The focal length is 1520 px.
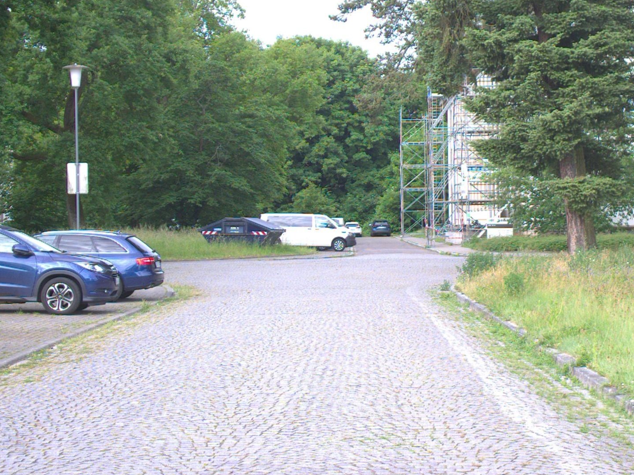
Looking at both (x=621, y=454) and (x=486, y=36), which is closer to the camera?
(x=621, y=454)

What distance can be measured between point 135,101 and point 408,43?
125ft

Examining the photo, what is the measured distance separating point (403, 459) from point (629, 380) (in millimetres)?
3860

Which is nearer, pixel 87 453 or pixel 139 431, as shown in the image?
pixel 87 453

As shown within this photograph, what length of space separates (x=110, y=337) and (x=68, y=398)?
26.9 ft

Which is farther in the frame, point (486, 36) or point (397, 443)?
point (486, 36)

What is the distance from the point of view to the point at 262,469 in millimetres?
9466

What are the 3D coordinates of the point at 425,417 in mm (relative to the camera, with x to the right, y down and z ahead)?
(862, 1420, 12022)

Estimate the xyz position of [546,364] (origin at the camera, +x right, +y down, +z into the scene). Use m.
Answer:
(2.63, 1.45, 17.39)

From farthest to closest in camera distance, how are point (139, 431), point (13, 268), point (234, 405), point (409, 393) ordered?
point (13, 268) → point (409, 393) → point (234, 405) → point (139, 431)

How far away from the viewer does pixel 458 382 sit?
1451cm

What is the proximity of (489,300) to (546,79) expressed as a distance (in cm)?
1013

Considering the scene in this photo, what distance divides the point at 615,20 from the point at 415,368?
23.6 m

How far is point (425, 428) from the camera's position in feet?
36.8

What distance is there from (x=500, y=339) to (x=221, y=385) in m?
7.89

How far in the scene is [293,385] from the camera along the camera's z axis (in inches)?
561

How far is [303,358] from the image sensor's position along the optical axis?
17.0 m

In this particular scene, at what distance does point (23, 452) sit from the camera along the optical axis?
10394mm

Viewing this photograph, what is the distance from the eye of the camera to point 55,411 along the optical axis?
1275 cm

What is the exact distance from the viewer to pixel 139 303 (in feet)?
104

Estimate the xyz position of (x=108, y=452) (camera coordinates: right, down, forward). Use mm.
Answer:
(-1405, 1445, 10289)

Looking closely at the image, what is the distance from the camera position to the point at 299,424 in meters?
11.5

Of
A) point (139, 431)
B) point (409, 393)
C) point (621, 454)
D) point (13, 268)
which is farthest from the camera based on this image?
point (13, 268)
